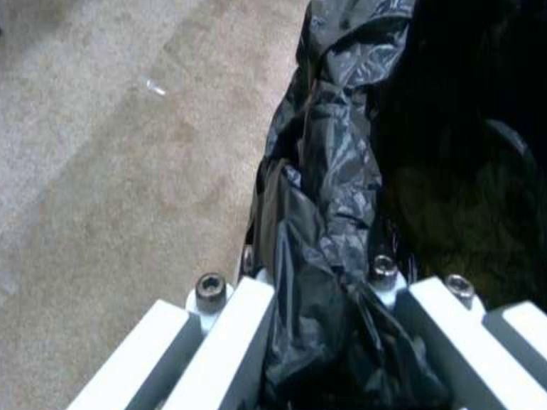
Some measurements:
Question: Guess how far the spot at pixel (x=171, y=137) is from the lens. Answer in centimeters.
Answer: The depth is 53.2 cm.

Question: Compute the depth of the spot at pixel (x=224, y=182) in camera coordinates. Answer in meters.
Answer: Approximately 0.536 m.

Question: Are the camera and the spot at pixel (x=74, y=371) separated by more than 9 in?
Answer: yes

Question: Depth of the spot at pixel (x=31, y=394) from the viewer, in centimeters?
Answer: Estimated at 35.1 cm.

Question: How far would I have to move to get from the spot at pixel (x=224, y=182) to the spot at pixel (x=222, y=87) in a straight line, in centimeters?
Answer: 15.4 cm

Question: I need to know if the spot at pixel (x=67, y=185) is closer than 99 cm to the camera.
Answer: yes

